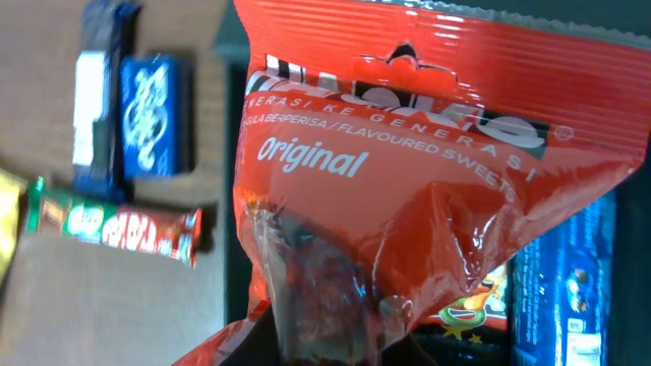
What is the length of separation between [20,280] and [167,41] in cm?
22.8

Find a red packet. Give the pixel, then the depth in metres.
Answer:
(407, 183), 0.082 metres

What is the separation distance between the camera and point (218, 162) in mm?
232

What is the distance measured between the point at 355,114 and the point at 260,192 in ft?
0.110

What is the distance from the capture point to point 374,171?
0.274 ft

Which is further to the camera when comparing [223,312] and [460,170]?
[223,312]

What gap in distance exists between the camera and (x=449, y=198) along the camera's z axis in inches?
3.21

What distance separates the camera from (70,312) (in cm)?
26.1

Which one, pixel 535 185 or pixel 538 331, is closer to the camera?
pixel 535 185

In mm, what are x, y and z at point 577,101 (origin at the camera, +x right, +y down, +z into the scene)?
(64, -21, 84)

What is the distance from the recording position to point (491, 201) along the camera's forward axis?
8.1 cm

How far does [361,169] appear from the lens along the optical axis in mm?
84

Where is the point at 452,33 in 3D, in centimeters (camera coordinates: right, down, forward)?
(3.2, -3.9, 8.6)

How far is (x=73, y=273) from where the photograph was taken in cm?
25.8

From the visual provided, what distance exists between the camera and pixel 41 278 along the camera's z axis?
0.264m

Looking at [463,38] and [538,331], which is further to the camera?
[538,331]

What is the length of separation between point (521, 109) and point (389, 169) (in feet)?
0.133

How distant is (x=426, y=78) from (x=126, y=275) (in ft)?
0.856
